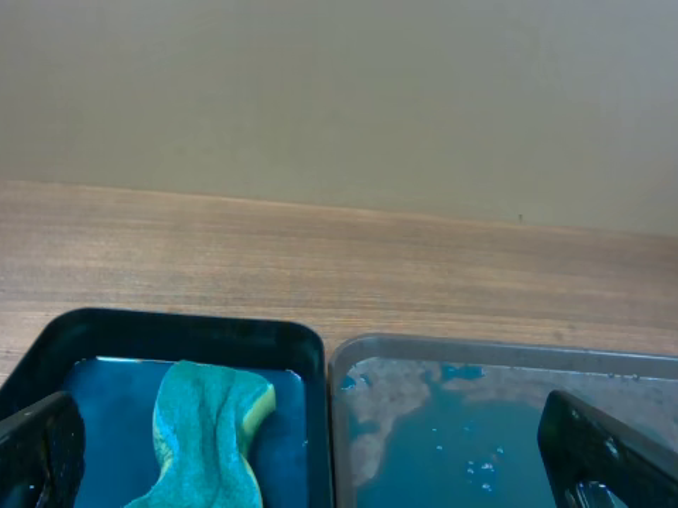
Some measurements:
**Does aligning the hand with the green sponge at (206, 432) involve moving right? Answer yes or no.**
No

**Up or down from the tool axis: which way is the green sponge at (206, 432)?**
down

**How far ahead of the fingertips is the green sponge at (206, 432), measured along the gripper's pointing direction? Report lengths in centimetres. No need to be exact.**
11

